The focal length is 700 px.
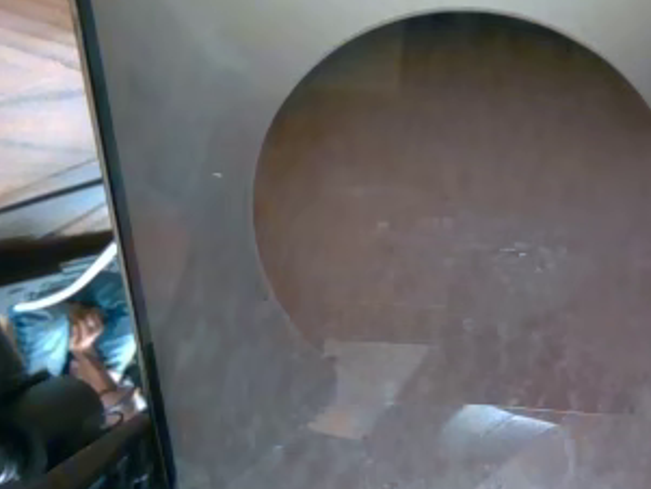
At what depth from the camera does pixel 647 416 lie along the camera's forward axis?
0.08 m

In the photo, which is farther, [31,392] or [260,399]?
[31,392]

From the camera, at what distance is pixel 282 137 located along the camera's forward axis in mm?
78

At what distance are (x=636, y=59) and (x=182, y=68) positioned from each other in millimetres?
47

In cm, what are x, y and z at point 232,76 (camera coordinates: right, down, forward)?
(-0.9, -1.8, 7.6)

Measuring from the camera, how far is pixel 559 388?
82 millimetres

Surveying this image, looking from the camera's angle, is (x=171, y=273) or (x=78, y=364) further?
(x=78, y=364)

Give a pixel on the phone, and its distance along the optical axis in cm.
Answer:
[485,228], 7.6 cm

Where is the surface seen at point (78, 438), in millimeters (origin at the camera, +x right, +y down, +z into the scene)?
(-162, 130, 525)

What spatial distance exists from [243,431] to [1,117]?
330 mm

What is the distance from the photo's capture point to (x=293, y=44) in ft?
0.24

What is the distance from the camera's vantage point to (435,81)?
71 mm

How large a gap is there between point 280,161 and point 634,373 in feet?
0.16

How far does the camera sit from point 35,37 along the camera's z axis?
1.051 feet

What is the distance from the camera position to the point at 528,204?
2.92 inches

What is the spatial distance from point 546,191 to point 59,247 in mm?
598

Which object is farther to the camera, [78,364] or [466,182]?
[78,364]

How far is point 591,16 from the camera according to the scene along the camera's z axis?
0.214 ft
